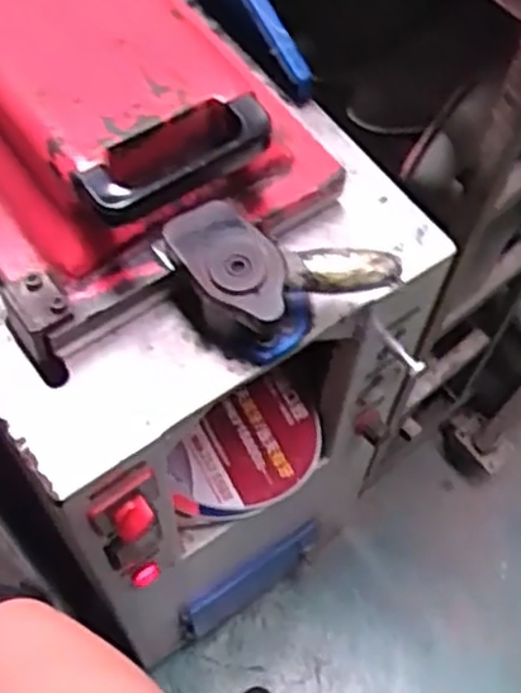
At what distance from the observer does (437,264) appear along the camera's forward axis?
0.745m

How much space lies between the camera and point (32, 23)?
679mm

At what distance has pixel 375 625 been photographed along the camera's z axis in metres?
1.430

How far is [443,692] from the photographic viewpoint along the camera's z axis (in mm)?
1397

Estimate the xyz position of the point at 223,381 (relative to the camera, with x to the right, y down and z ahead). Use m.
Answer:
(-0.029, 0.028, 0.692)

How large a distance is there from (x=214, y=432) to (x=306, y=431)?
0.111 meters

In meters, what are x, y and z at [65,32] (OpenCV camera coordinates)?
(-0.150, -0.242, 0.675)

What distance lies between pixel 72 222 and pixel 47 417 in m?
0.152

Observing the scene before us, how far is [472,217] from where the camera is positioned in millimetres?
829

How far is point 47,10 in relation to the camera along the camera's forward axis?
0.675m

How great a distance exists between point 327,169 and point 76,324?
24.2 cm

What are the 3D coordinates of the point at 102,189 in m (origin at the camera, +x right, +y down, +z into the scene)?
(-0.109, -0.109, 0.607)

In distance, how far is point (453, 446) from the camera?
1545mm

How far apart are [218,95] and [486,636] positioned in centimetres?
112.2

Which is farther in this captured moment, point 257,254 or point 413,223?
point 413,223

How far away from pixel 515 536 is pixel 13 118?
1.181 metres

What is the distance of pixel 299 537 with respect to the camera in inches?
49.29

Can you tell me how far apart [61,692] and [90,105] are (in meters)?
0.423

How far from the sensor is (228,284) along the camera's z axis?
646 mm
